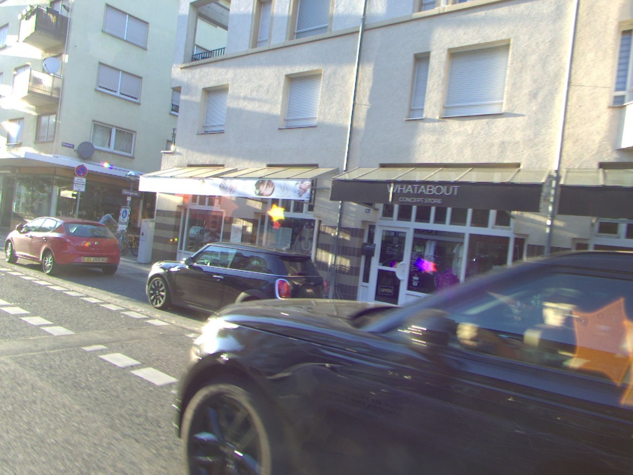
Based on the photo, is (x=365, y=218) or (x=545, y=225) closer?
(x=545, y=225)

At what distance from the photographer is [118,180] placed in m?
22.8

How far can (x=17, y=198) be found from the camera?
23.3m

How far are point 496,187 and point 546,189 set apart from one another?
0.91 meters

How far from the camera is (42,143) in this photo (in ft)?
72.2

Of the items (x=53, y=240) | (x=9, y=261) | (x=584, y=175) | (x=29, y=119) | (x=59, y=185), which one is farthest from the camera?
(x=29, y=119)

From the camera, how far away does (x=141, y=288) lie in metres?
9.75

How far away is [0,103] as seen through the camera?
25.7 m

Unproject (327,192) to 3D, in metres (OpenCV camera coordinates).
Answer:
(0.34, -1.24, 11.21)

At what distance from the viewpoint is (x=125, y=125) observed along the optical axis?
22.9 m

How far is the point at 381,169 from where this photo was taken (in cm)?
1031

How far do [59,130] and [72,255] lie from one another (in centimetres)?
1441

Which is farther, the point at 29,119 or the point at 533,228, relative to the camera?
the point at 29,119

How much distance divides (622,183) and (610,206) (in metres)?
1.38

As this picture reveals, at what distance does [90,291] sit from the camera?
864 centimetres

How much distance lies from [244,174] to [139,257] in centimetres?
739

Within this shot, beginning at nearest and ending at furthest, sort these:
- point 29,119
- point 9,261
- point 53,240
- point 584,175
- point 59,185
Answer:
point 584,175, point 53,240, point 9,261, point 59,185, point 29,119

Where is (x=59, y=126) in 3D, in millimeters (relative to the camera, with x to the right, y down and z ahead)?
(-13328, -5541, 21043)

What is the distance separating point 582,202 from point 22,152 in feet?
89.7

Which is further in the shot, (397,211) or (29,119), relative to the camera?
(29,119)

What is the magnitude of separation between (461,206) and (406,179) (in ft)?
8.29

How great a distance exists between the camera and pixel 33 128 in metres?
22.9

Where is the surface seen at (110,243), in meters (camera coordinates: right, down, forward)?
(-5.55, 0.16, 10.80)
